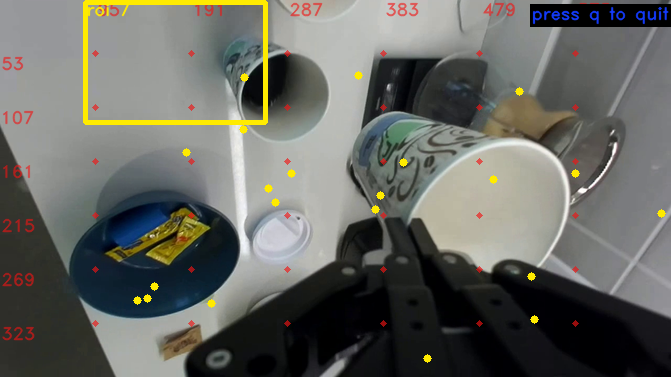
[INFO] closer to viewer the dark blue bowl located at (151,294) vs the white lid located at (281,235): dark blue bowl
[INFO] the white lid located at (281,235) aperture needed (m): 0.092
